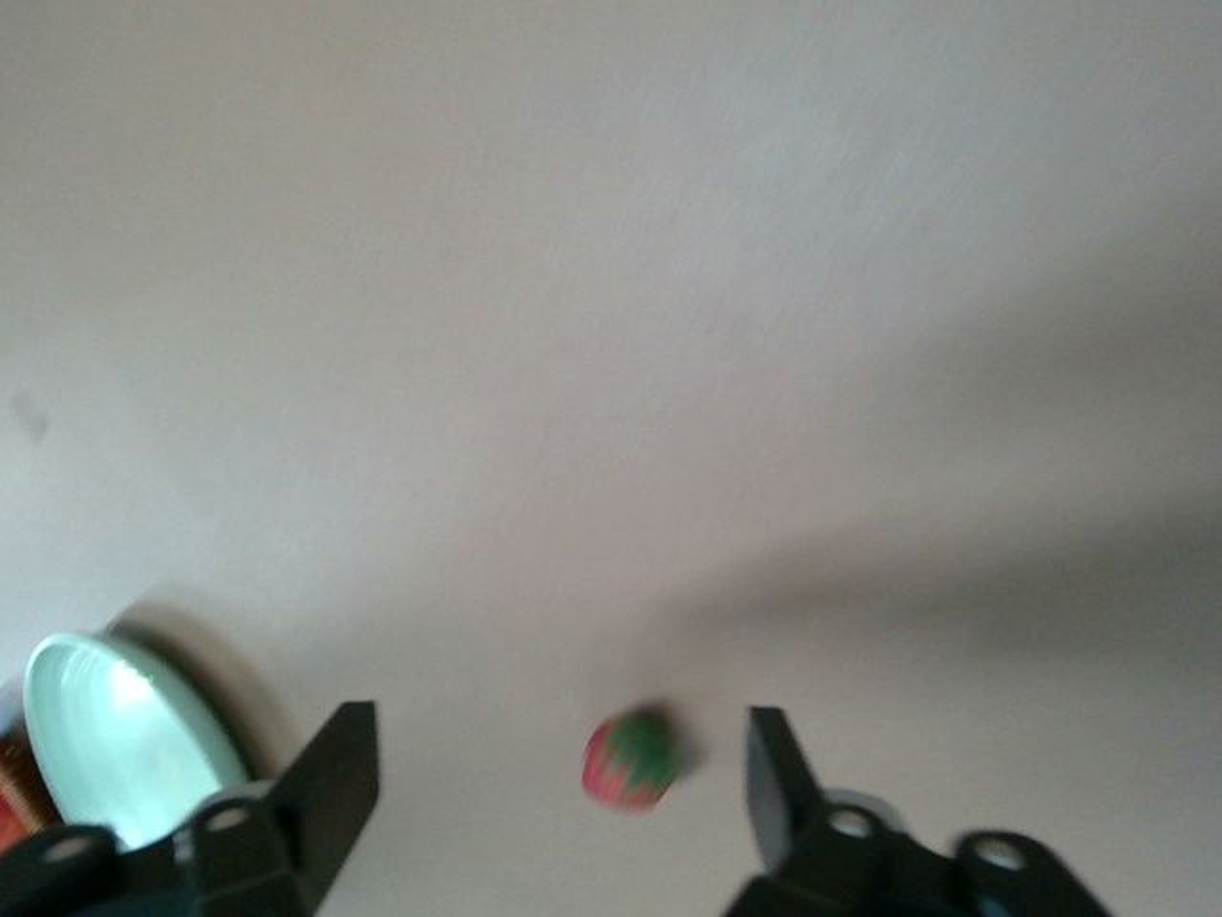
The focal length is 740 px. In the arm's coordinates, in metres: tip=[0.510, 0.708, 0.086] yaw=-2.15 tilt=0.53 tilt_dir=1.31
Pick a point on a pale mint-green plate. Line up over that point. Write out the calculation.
Pale mint-green plate: at (128, 746)
Spot straight below the gripper: (707, 585)
Gap right in the picture ~ -0.369 m
Gap up in the picture ~ -0.184 m
Picture right, in the arm's axes = (cos(yaw), sin(yaw)) = (cos(-2.15), sin(-2.15)) = (-0.547, -0.837)
Picture up, in the arm's axes = (-sin(yaw), cos(yaw)) = (0.837, -0.547)
Move = gap right * picture right + gap up * picture up = -0.369 * (-0.547, -0.837) + (-0.184) * (0.837, -0.547) = (0.048, 0.410) m
Goal = tip + move = (0.510, 0.708) + (0.048, 0.410) = (0.558, 1.118) m
Distance to move = sqrt(0.048**2 + 0.410**2) = 0.413 m
Lined up to begin with (within 0.02 m)? 0.413 >= 0.02, so no
